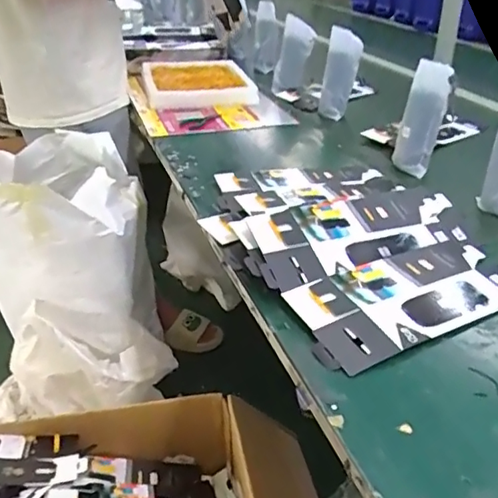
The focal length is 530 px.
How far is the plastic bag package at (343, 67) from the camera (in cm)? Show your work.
Edges: (349, 29), (333, 119)
Real span ≈ 23.5 cm
Apparent span = √((349 − 333)² + (119 − 29)²) = 91 px
Distance from the camera = focal length × real span ÷ apparent span = 530 × 23.5 ÷ 91 = 136.9 cm
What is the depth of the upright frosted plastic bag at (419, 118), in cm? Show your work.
Edges: (439, 62), (407, 174)
Real span ≈ 22.8 cm
Apparent span = √((439 − 407)² + (174 − 62)²) = 116 px
Distance from the camera = focal length × real span ÷ apparent span = 530 × 22.8 ÷ 116 = 104.2 cm
